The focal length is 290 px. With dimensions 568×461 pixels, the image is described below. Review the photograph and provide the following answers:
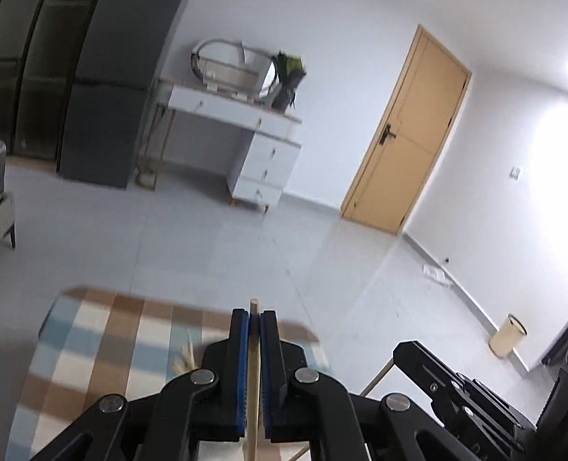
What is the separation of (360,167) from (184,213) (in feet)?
5.681

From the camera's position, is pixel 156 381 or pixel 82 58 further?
pixel 82 58

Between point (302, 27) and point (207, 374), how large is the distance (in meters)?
2.413

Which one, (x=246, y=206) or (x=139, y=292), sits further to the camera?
(x=246, y=206)

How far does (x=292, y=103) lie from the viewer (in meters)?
2.083

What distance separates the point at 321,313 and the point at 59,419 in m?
1.228

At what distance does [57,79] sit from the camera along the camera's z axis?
3.863 ft

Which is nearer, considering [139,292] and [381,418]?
[381,418]

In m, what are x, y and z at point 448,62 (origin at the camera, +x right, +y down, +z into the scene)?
(1.738, -1.734, 2.302)

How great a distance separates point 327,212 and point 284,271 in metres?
1.368

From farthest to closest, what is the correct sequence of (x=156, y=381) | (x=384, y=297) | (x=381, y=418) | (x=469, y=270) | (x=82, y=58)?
1. (x=469, y=270)
2. (x=384, y=297)
3. (x=82, y=58)
4. (x=156, y=381)
5. (x=381, y=418)

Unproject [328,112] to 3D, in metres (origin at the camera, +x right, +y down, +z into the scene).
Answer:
(0.387, -0.984, 2.303)

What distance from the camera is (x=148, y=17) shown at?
45.01 inches

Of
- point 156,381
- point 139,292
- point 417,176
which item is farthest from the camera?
point 417,176

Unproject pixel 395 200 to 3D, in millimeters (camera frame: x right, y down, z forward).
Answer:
(1214, -331, 3005)

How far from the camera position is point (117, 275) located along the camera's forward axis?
1015mm

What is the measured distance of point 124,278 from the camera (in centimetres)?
101.8

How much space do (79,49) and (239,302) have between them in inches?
65.83

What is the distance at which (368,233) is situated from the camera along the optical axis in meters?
2.843

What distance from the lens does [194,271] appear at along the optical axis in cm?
125.9

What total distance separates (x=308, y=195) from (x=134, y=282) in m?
1.918

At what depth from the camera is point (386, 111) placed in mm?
2441

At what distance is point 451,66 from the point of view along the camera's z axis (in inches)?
91.62
